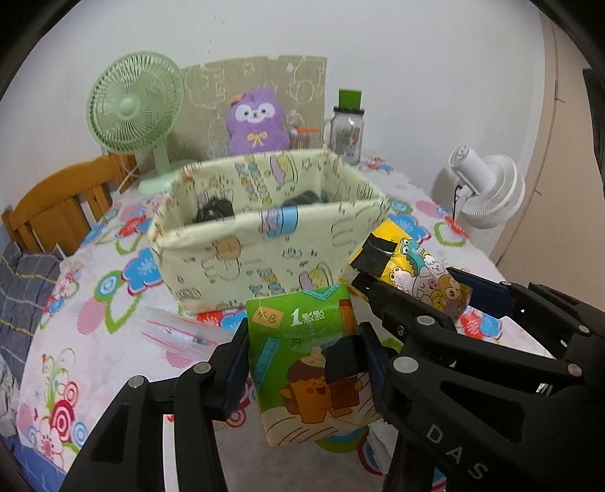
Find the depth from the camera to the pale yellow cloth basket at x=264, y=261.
18.1 cm from the camera.

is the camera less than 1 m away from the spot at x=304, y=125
yes

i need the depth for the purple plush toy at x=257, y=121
The depth is 43.9 cm.

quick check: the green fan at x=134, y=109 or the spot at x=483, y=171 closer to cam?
I'd say the green fan at x=134, y=109.

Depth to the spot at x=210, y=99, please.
45.7 cm or so.

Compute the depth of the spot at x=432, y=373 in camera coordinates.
Estimated at 5.0 cm.

